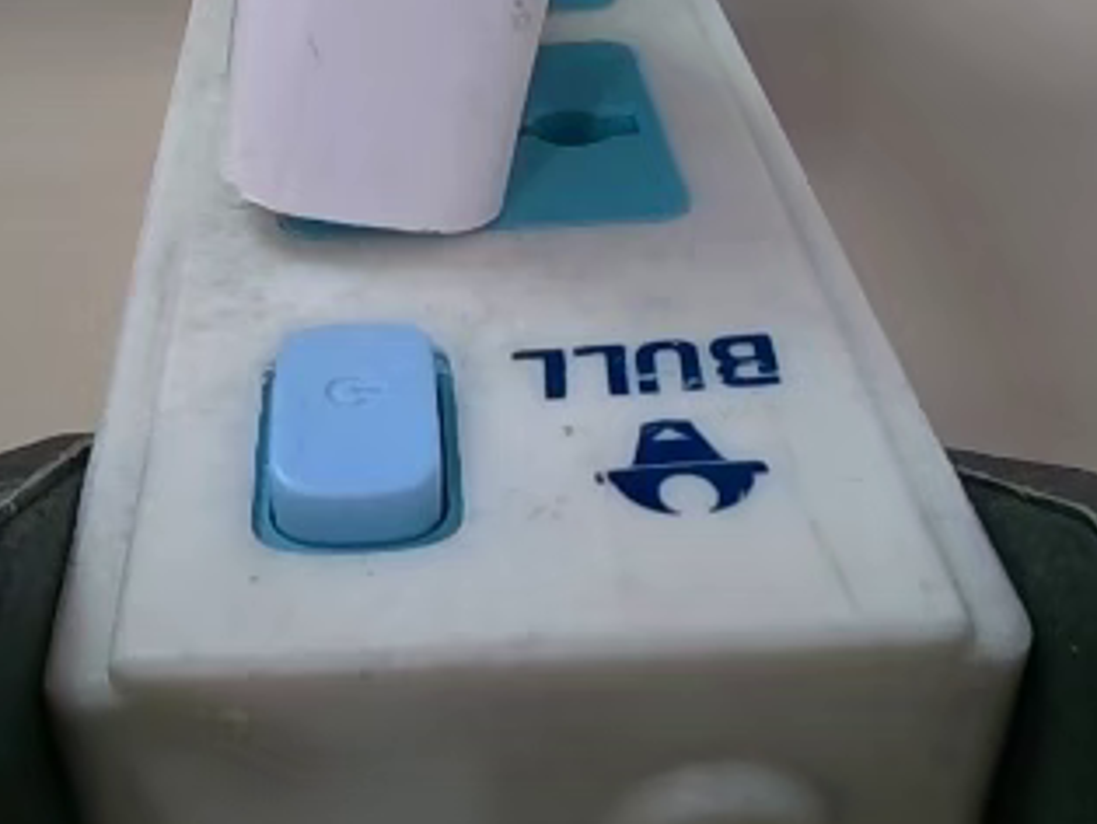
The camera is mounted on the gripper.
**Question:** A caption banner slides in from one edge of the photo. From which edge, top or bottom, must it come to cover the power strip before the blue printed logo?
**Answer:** bottom

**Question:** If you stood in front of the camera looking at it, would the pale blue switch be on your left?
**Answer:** no

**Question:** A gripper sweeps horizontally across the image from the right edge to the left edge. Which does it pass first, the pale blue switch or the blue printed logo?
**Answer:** the blue printed logo

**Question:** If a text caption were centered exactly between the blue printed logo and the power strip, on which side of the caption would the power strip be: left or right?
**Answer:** left

